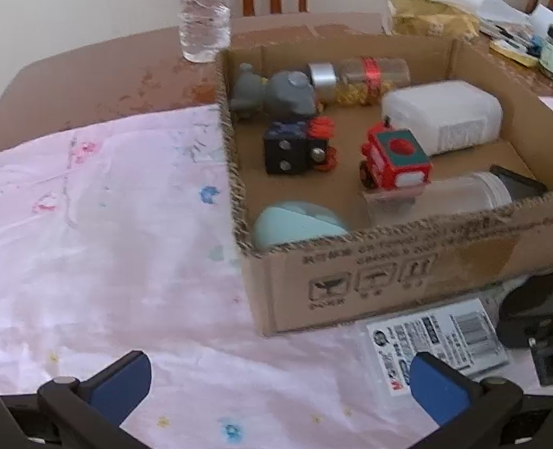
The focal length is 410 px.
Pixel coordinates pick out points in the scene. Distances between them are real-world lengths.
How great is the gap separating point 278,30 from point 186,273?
0.442m

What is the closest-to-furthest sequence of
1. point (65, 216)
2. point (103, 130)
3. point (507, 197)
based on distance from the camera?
point (507, 197) < point (65, 216) < point (103, 130)

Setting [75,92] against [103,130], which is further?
[75,92]

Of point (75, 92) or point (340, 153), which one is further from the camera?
point (75, 92)

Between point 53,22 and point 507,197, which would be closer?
point 507,197

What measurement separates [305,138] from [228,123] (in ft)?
0.184

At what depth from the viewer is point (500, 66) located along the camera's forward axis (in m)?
0.312

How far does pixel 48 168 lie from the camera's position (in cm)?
33.9

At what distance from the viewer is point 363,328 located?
0.740 feet

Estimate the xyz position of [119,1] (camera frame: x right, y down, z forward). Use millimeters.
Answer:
(-487, -708, 1059)

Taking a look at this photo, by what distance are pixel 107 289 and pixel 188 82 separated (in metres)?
0.288

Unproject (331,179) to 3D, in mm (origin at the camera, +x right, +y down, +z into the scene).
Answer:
(39, -32, 288)

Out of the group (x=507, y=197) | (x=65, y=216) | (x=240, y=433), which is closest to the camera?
(x=240, y=433)

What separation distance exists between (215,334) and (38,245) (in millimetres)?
164

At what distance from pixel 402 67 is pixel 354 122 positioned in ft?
0.237

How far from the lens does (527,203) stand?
0.183 metres

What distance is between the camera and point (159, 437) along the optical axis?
0.601 ft

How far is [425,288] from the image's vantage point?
21.7 cm

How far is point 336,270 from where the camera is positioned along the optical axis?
0.186 m

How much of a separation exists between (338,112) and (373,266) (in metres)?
0.213

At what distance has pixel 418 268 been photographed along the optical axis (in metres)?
0.201

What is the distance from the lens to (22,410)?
76mm

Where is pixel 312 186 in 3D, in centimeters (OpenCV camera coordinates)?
(2.5, -2.6, 28.1)
